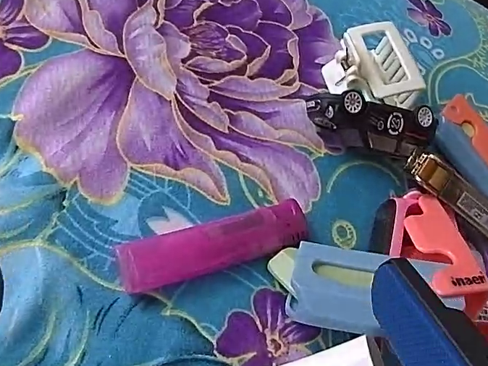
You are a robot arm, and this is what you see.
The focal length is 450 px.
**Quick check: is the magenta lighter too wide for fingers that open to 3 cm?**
no

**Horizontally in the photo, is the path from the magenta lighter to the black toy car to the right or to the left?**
right

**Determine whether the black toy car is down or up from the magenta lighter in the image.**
up

